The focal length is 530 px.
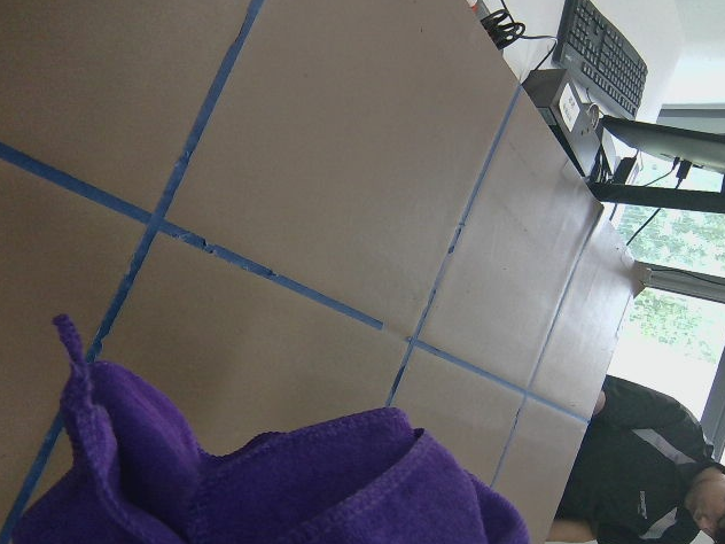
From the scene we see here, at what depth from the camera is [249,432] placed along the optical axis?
554 millimetres

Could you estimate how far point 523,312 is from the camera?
93.6 centimetres

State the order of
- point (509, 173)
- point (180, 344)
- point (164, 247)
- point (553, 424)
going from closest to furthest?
point (164, 247)
point (180, 344)
point (509, 173)
point (553, 424)

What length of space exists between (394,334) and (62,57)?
46.8 cm

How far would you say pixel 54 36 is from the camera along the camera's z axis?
0.360m

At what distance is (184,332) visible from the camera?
47.7cm

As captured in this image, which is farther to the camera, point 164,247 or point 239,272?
point 239,272

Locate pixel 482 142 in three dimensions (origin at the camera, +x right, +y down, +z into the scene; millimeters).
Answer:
(165, -178, 736)

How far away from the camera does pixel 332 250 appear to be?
1.909 ft

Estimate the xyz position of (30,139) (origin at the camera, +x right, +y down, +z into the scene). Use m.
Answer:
(-0.226, -0.090, 0.363)

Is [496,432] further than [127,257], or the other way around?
[496,432]

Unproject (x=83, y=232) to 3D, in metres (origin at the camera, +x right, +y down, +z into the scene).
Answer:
(-0.209, -0.030, 0.399)

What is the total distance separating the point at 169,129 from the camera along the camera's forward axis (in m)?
0.428

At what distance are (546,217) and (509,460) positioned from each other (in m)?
0.476

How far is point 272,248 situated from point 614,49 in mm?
1010

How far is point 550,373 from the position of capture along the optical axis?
107.7 centimetres

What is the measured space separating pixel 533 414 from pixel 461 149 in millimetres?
614

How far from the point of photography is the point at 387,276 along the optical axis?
65.6 cm

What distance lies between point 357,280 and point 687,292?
1.227 m

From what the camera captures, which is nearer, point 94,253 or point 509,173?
point 94,253

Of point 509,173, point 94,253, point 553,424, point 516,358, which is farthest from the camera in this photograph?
point 553,424

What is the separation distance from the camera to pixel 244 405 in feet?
1.783

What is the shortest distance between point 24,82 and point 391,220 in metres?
0.392
